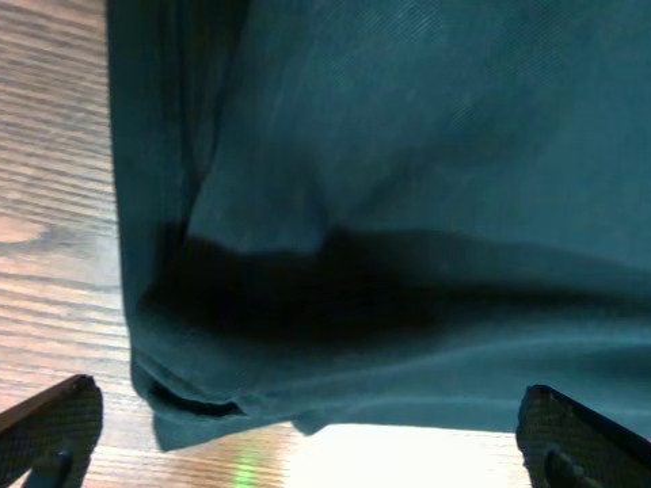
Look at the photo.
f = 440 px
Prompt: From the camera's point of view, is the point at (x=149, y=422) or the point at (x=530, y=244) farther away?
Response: the point at (x=149, y=422)

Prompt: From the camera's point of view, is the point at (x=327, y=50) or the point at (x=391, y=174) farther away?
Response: the point at (x=391, y=174)

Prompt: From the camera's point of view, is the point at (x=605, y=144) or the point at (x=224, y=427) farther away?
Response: the point at (x=224, y=427)

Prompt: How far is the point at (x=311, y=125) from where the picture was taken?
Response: roughly 11.7 centimeters

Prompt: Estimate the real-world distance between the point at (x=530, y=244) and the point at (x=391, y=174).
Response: roughly 5.3 centimeters

